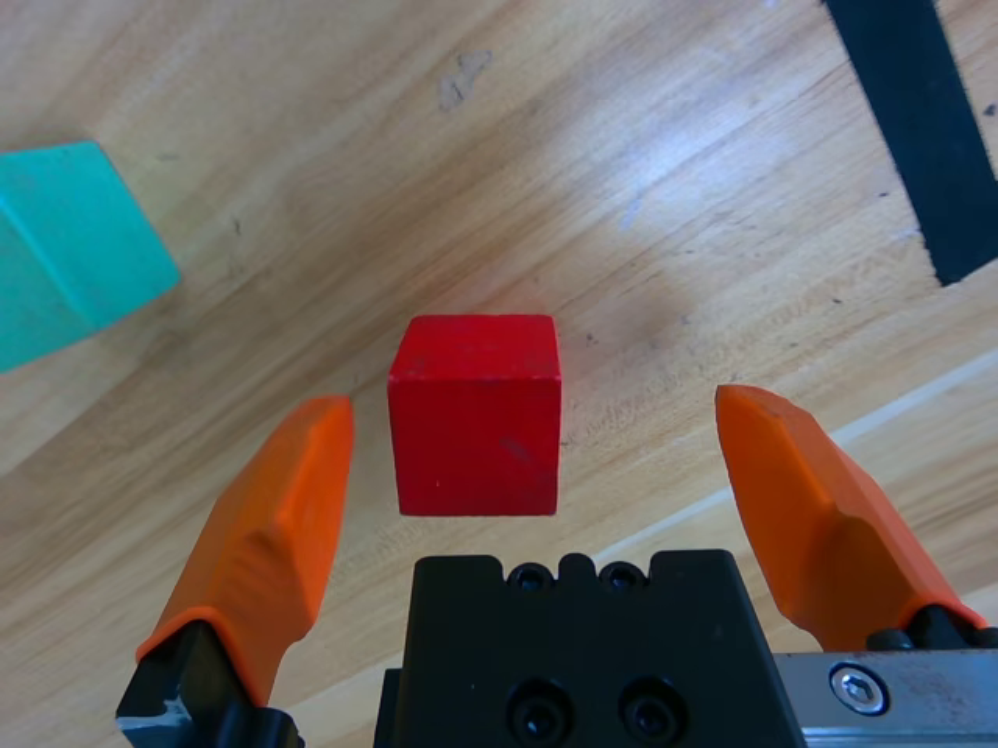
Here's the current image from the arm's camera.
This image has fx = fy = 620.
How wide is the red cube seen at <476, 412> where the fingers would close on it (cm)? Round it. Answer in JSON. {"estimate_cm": 4}
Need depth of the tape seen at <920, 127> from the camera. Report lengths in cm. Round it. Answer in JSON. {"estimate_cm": 15}
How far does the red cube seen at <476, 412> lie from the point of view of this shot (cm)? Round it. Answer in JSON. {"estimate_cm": 14}
